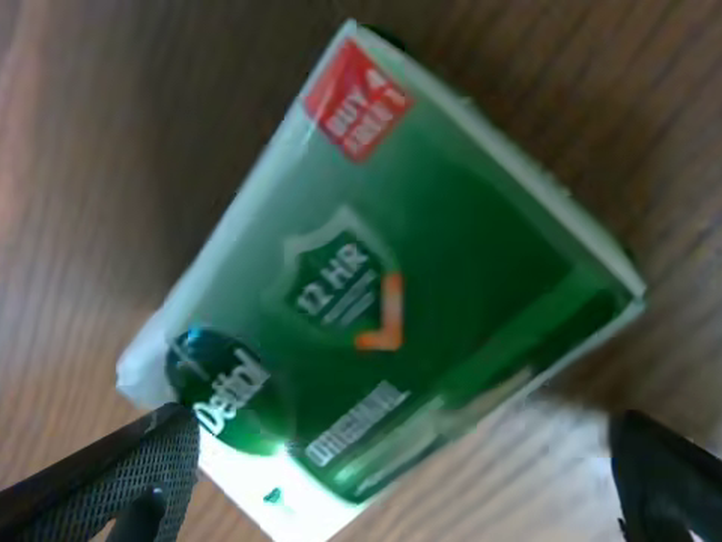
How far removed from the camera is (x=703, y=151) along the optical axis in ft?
0.236

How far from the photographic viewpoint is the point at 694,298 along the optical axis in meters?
0.079

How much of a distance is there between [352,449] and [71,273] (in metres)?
0.091

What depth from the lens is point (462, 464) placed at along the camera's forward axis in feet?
0.354

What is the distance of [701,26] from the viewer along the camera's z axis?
2.64 inches

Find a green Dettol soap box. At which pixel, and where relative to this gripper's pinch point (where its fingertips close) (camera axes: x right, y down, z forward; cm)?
(373,286), offset (-0.5, -3.2, -1.8)

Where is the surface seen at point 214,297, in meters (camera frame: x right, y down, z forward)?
(-0.025, 0.005, 0.088)

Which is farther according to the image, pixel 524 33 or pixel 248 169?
pixel 248 169

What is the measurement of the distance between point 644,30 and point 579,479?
8.5 centimetres

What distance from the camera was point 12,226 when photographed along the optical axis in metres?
0.134

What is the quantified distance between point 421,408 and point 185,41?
0.083m

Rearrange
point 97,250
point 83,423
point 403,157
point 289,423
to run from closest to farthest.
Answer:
point 403,157 → point 289,423 → point 97,250 → point 83,423

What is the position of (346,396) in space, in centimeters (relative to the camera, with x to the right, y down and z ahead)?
(-0.2, 2.2, 8.5)

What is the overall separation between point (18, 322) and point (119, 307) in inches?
1.57

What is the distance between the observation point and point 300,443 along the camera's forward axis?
3.62 inches

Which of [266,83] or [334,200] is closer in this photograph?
[334,200]

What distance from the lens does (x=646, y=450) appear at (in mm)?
80

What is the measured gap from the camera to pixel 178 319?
9.3cm
